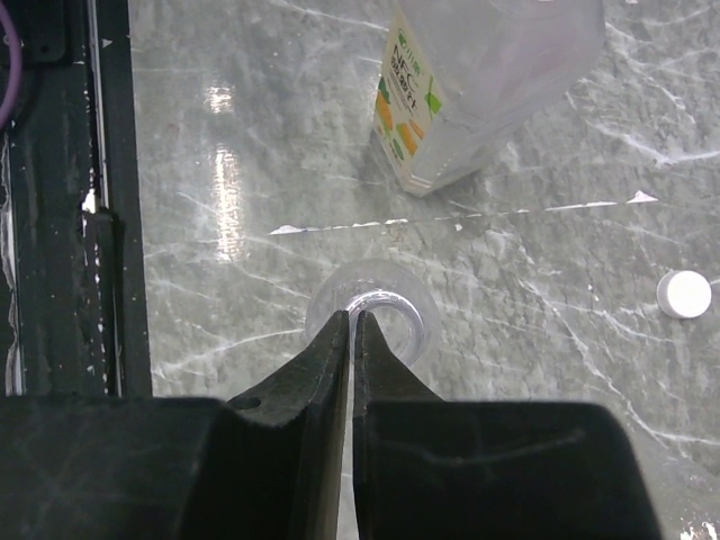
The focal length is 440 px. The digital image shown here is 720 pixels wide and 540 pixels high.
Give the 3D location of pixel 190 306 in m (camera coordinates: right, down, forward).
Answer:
(-0.140, 0.031, 0.349)

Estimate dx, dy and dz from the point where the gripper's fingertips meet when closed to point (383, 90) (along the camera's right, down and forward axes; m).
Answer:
(0.015, -0.131, 0.131)

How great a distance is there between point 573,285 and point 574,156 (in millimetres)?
109

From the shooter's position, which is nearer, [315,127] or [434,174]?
[434,174]

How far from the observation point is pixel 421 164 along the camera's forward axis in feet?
0.941

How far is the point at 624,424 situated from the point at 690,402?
0.198 ft

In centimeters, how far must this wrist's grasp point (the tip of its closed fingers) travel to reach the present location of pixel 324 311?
20.8

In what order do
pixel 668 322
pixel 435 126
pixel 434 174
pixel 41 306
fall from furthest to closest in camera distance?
pixel 668 322 → pixel 41 306 → pixel 434 174 → pixel 435 126

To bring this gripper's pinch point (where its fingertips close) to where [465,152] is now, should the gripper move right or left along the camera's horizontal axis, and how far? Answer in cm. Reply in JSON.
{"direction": "right", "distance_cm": 6.2}

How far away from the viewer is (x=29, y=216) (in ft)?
1.128

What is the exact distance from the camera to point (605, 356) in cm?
36.4

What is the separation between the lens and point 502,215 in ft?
1.205

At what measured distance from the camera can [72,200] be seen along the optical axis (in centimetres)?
34.8

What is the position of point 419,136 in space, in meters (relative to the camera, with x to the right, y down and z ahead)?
(0.029, -0.076, 0.255)

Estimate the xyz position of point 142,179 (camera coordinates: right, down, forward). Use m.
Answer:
(-0.182, -0.071, 0.353)

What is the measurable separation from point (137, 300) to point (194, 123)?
150 millimetres

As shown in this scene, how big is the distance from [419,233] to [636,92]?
0.229 meters

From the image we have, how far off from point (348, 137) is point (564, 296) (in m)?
0.222

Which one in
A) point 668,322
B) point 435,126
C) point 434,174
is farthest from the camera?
point 668,322

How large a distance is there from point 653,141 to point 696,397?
0.724 feet

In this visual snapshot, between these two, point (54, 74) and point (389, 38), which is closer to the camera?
point (389, 38)

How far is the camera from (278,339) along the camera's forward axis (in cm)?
35.1

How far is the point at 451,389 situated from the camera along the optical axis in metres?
0.356

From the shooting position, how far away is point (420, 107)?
9.18 inches

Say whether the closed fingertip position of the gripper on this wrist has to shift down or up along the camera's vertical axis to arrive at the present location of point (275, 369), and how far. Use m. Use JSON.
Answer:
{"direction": "down", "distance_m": 0.062}

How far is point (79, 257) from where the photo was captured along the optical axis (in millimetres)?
345

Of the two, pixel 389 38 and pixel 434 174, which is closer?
pixel 389 38
